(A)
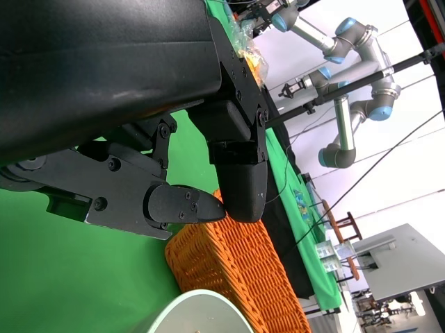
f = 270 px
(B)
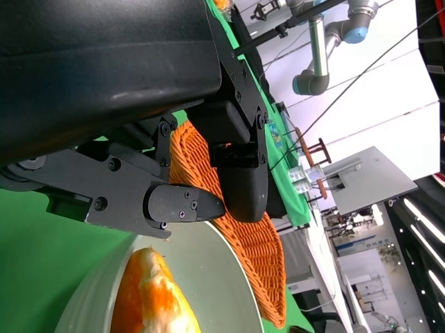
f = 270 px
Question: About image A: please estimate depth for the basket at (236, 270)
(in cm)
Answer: 29.5

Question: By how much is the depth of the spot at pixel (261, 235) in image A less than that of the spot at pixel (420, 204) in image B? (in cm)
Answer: 439.8

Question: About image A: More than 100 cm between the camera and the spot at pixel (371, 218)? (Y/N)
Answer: Y.

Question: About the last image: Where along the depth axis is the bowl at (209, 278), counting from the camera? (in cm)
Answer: 29.9

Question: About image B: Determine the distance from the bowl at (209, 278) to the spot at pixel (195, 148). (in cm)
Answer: 21.0

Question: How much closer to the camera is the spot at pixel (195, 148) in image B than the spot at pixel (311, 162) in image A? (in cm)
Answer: 143.9

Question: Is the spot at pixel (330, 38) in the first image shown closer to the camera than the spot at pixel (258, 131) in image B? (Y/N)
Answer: N.

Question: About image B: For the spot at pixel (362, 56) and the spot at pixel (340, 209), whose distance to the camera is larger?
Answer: spot at pixel (362, 56)

